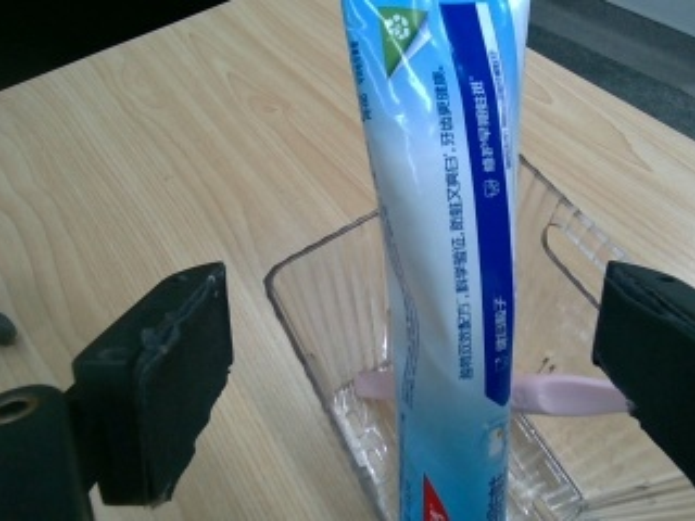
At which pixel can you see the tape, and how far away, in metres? I can't spot any tape.
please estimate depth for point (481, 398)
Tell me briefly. Roughly 0.129 m from the viewpoint.
